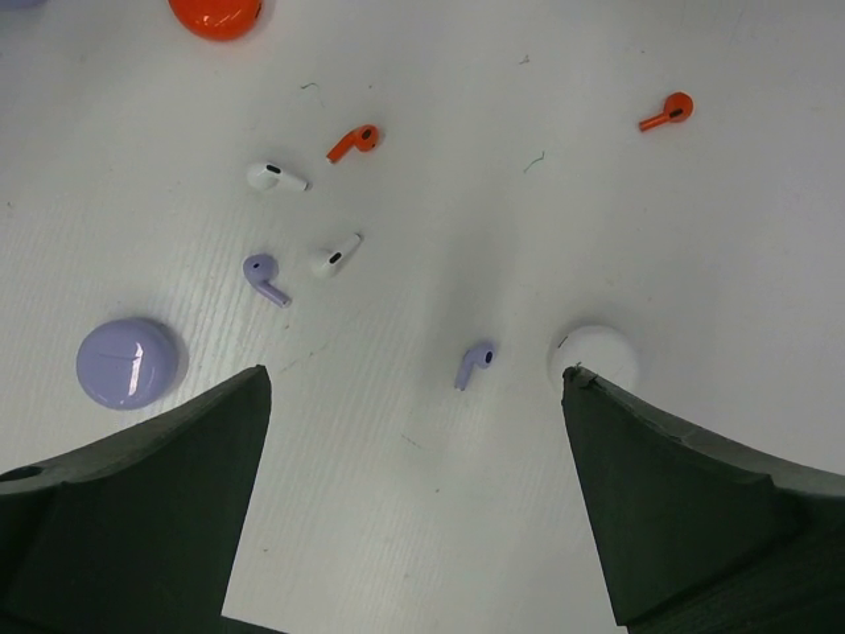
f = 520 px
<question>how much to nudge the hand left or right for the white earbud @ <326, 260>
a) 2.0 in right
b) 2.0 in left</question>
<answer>b</answer>
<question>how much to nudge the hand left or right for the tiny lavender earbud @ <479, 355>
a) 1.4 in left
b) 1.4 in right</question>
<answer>b</answer>
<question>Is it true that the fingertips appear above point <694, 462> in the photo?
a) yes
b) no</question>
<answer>a</answer>
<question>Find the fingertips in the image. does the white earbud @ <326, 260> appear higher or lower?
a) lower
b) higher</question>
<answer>b</answer>
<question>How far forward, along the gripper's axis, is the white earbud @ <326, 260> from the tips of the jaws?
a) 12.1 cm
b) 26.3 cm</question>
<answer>a</answer>
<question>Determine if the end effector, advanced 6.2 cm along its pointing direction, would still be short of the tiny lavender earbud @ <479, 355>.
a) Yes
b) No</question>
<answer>a</answer>
